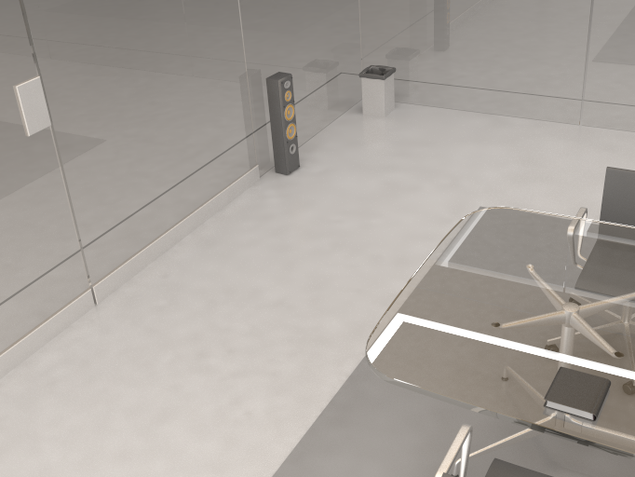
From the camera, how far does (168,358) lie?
4129 millimetres

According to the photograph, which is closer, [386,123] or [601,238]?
[601,238]

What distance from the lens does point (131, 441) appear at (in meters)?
3.63

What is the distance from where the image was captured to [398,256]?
4.83 metres

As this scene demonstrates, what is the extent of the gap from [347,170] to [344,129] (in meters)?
0.79

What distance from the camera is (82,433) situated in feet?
12.1

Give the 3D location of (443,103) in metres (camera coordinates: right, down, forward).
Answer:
(1.04, -1.11, 6.81)

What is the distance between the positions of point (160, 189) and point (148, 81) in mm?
652

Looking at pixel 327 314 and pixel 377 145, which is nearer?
pixel 327 314

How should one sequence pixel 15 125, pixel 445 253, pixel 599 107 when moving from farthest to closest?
pixel 599 107 → pixel 15 125 → pixel 445 253

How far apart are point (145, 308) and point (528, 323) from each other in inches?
90.8

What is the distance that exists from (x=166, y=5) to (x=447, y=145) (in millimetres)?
2450

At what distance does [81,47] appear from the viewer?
414 centimetres

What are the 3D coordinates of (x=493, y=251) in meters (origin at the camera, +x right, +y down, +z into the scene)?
(0.73, 0.05, 3.42)

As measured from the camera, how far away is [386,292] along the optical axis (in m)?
4.51

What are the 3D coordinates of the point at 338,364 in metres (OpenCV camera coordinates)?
(0.10, 0.61, 4.00)

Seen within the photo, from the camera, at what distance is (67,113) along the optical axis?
13.6 ft

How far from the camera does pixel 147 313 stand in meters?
4.49

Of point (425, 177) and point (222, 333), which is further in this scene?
point (425, 177)

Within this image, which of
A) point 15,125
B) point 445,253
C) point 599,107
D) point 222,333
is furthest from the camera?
point 599,107

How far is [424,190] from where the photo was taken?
5550 millimetres

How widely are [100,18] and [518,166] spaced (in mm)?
3024

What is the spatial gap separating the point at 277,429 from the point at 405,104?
156 inches
